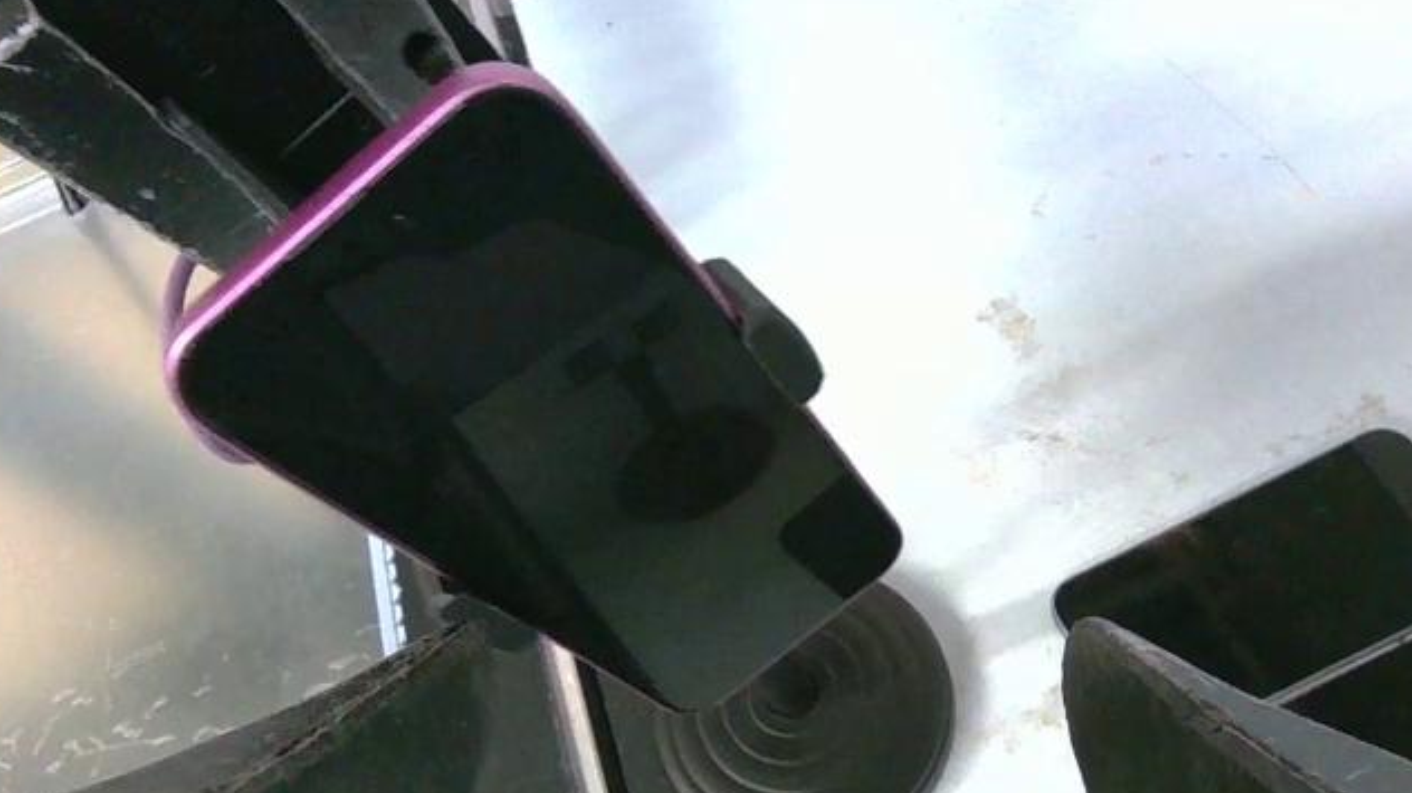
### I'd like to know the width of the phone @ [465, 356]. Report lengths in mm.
69mm or so.

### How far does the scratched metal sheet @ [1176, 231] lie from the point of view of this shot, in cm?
It's about 42.9cm away.

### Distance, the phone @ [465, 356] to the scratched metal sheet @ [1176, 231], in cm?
About 37.7cm.

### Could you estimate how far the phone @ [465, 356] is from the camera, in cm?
The depth is 14.7cm.

